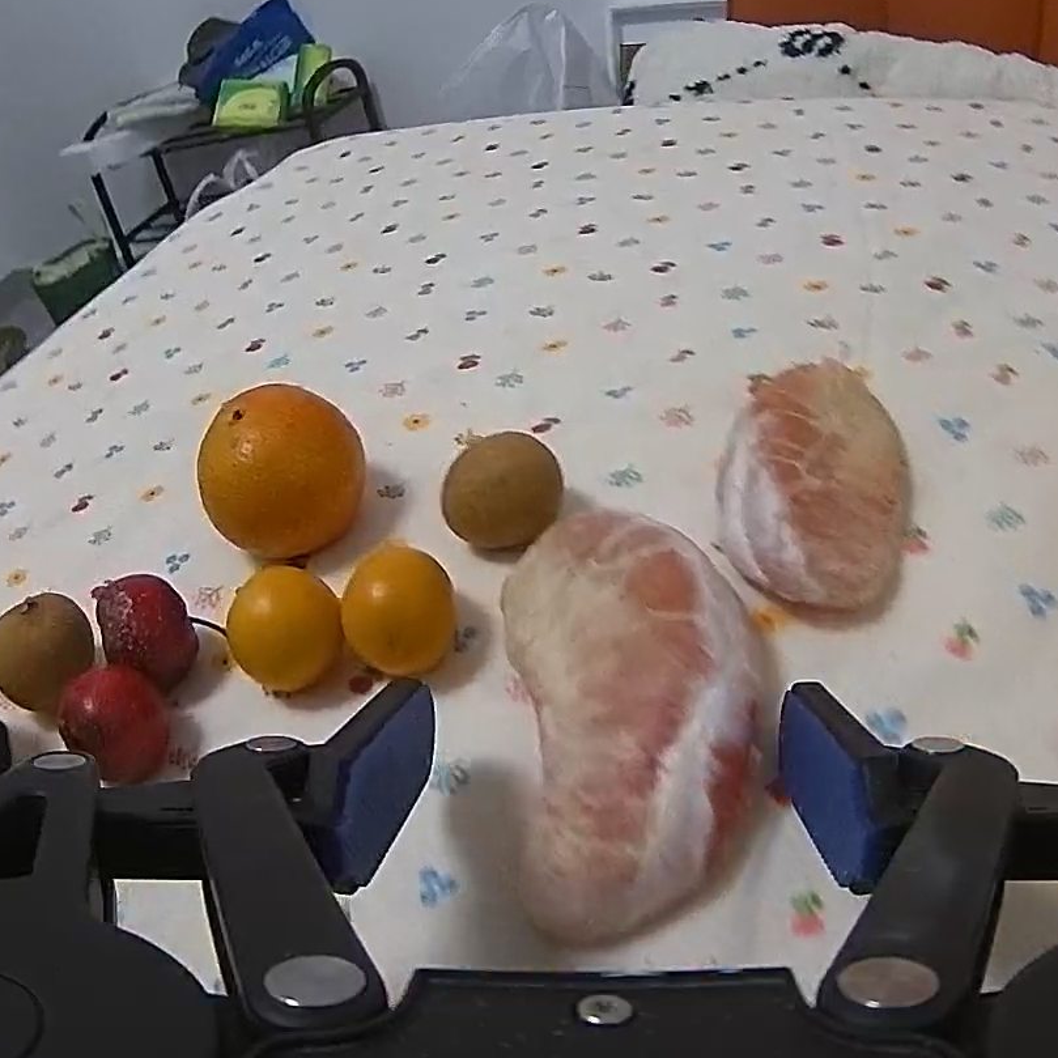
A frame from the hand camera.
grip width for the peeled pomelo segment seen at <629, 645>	37 mm.
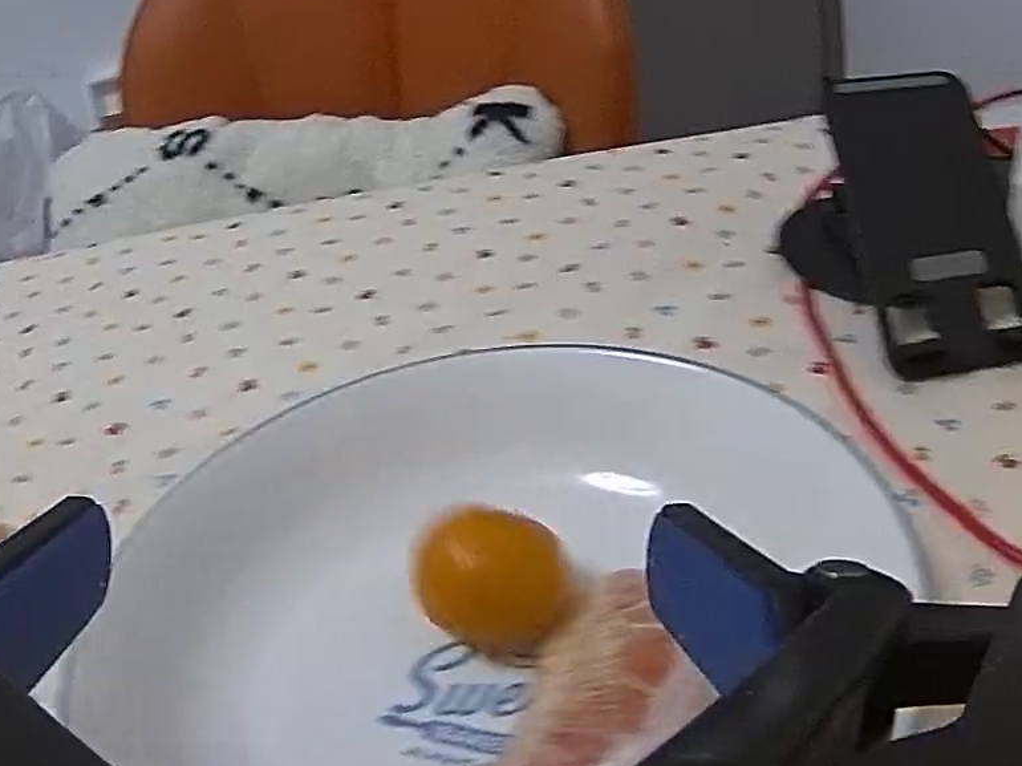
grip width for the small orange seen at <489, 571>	40 mm.
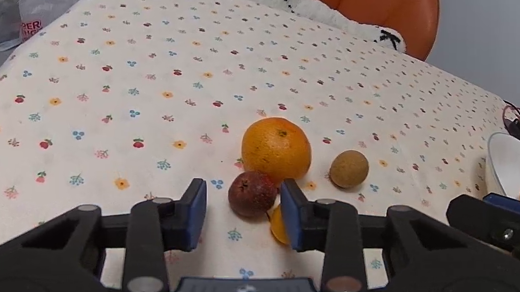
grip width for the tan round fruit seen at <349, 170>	27 mm.
